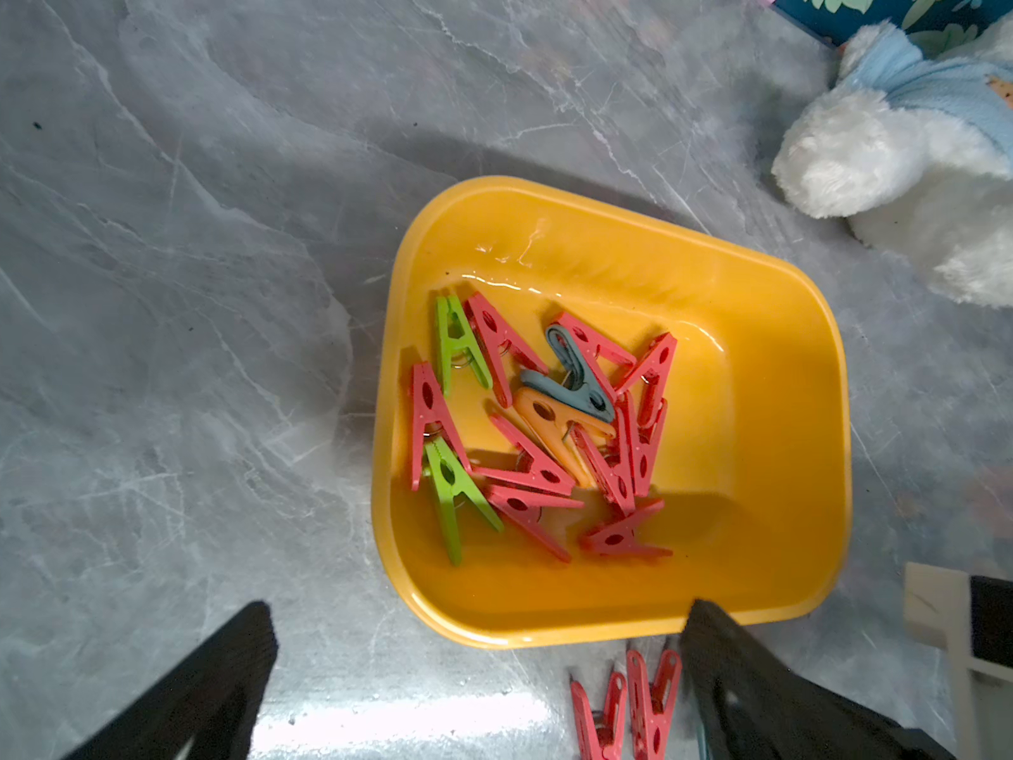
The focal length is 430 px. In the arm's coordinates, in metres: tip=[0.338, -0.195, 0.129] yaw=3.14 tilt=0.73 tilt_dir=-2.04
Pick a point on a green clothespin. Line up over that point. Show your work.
Green clothespin: pixel (451, 479)
Spot straight below the gripper: (396, 536)
Gap right in the image ≈ 0.023 m
Gap up in the image ≈ 0.025 m
Image right, in the arm's axes = (cos(yaw), sin(yaw)) = (cos(3.14), sin(3.14)) = (-1.000, 0.002)
Image up, in the arm's axes = (-sin(yaw), cos(yaw)) = (-0.002, -1.000)
Move = gap right * image right + gap up * image up = 0.023 * (-1.000, 0.002) + 0.025 * (-0.002, -1.000) = (-0.023, -0.025) m
New position = tip + move = (0.338, -0.195) + (-0.023, -0.025) = (0.315, -0.220) m
Distance to move = sqrt((-0.023)^2 + (-0.025)^2) = 0.034 m
Lined up already (within 0.02 m)? 0.034 >= 0.02, so no
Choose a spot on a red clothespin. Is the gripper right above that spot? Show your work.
Red clothespin: pixel (492, 328)
Spot straight below the gripper: (396, 536)
Gap right in the image ≈ 0.044 m
Gap up in the image ≈ 0.096 m
Image right, in the arm's axes = (cos(yaw), sin(yaw)) = (cos(3.14), sin(3.14)) = (-1.000, 0.002)
Image up, in the arm's axes = (-sin(yaw), cos(yaw)) = (-0.002, -1.000)
Move = gap right * image right + gap up * image up = 0.044 * (-1.000, 0.002) + 0.096 * (-0.002, -1.000) = (-0.044, -0.096) m
New position = tip + move = (0.338, -0.195) + (-0.044, -0.096) = (0.294, -0.291) m
Distance to move = sqrt((-0.044)^2 + (-0.096)^2) = 0.106 m
Lined up (within 0.02 m)? 0.106 >= 0.02, so no
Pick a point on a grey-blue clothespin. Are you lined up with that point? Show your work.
Grey-blue clothespin: pixel (581, 394)
Spot straight below the gripper: (396, 536)
Gap right in the image ≈ 0.091 m
Gap up in the image ≈ 0.065 m
Image right, in the arm's axes = (cos(yaw), sin(yaw)) = (cos(3.14), sin(3.14)) = (-1.000, 0.002)
Image up, in the arm's axes = (-sin(yaw), cos(yaw)) = (-0.002, -1.000)
Move = gap right * image right + gap up * image up = 0.091 * (-1.000, 0.002) + 0.065 * (-0.002, -1.000) = (-0.091, -0.065) m
New position = tip + move = (0.338, -0.195) + (-0.091, -0.065) = (0.247, -0.260) m
Distance to move = sqrt((-0.091)^2 + (-0.065)^2) = 0.112 m
Lined up (within 0.02 m)? 0.112 >= 0.02, so no
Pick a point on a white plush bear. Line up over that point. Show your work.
White plush bear: pixel (936, 151)
Spot straight below the gripper: (396, 536)
Gap right in the image ≈ 0.343 m
Gap up in the image ≈ 0.226 m
Image right, in the arm's axes = (cos(yaw), sin(yaw)) = (cos(3.14), sin(3.14)) = (-1.000, 0.002)
Image up, in the arm's axes = (-sin(yaw), cos(yaw)) = (-0.002, -1.000)
Move = gap right * image right + gap up * image up = 0.343 * (-1.000, 0.002) + 0.226 * (-0.002, -1.000) = (-0.343, -0.225) m
New position = tip + move = (0.338, -0.195) + (-0.343, -0.225) = (-0.005, -0.420) m
Distance to move = sqrt((-0.343)^2 + (-0.225)^2) = 0.410 m
Lined up already (within 0.02 m)? 0.410 >= 0.02, so no
